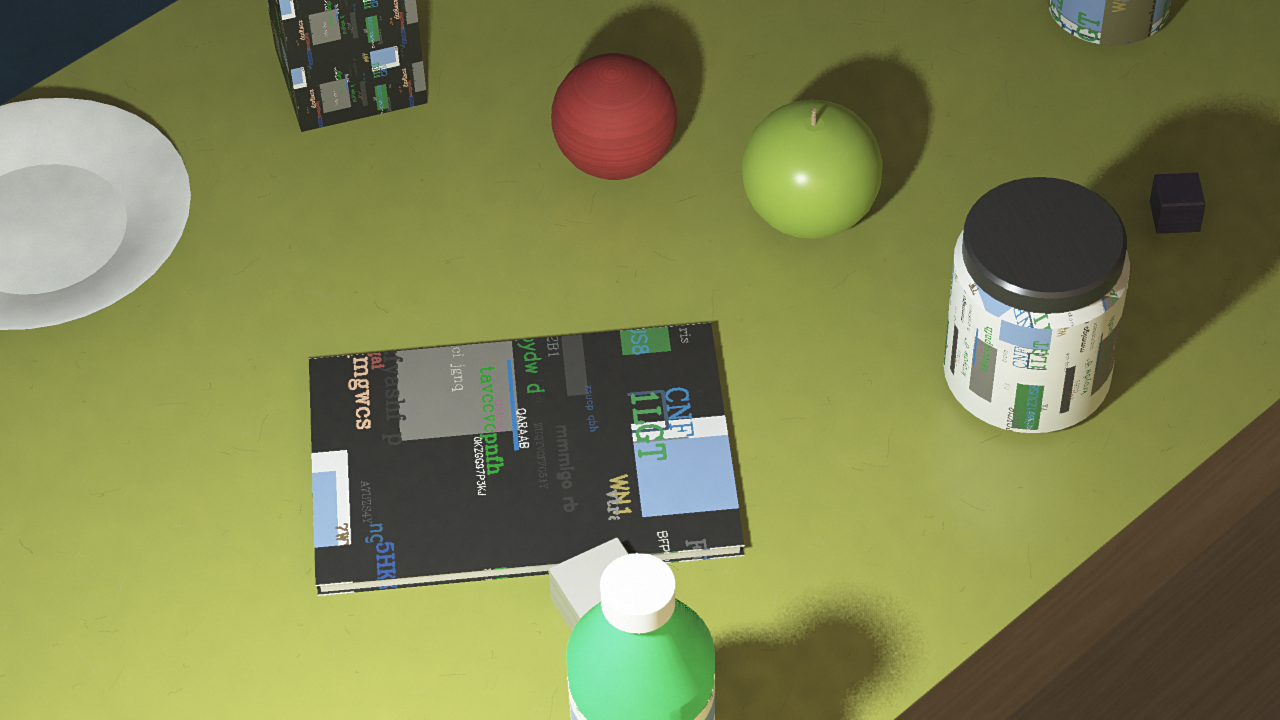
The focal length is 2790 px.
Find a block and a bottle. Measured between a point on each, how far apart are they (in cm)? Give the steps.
Block: pixel (1177, 203), depth ≈ 144.1 cm
Bottle: pixel (640, 650), depth ≈ 113.2 cm
Difference across the image ≈ 34.1 cm
Depth difference = 144.1 - 113.2 = 30.9 cm
Straight-line distance = √(difference across the image² + depth difference²) = √(34.1² + 30.9²) = 46.0 cm
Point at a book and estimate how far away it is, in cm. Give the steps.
Location: (518, 457)
Edges: (312, 477), (728, 439)
Span in the image = √((728 - 312)² + (477 - 439)²) = 418 px
Physical span ≈ 20.3 cm
Depth = focal length · physical span / span in the image = 2790 · 20.3 / 418 = 135.5 cm
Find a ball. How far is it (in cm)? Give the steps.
Location: (614, 116)
Edges: (614, 53), (614, 179)
Span in the image = 179 - 53 = 126 px
Physical span ≈ 6.6 cm
Depth = focal length · physical span / span in the image = 2790 · 6.6 / 126 = 146.1 cm
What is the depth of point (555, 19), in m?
1.570
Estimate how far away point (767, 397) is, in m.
1.396
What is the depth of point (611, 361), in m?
1.401
